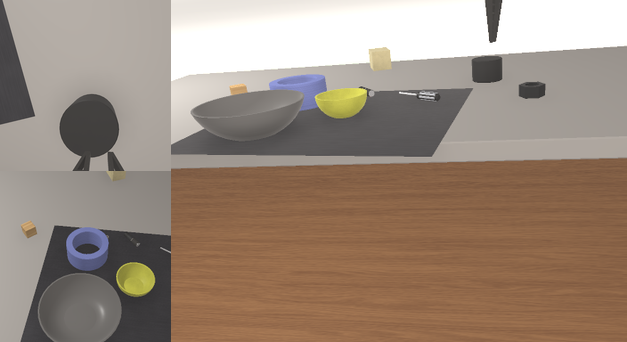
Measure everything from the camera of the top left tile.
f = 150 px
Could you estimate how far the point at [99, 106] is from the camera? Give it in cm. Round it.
about 15 centimetres
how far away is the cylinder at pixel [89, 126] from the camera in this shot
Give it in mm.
about 152 millimetres
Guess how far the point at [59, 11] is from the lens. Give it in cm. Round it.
about 19 centimetres
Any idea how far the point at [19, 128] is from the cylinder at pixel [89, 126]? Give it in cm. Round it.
about 11 centimetres
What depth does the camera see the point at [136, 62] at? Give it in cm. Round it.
about 18 centimetres
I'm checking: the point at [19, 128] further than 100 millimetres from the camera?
yes
